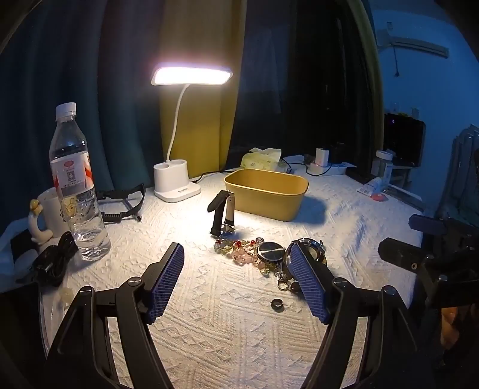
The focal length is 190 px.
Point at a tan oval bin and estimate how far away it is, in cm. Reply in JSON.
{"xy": [271, 195], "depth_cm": 31.4}
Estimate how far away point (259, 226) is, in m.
0.319
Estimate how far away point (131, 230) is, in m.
0.288
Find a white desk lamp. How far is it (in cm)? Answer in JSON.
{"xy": [173, 187], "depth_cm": 43.2}
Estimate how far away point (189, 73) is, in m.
0.253
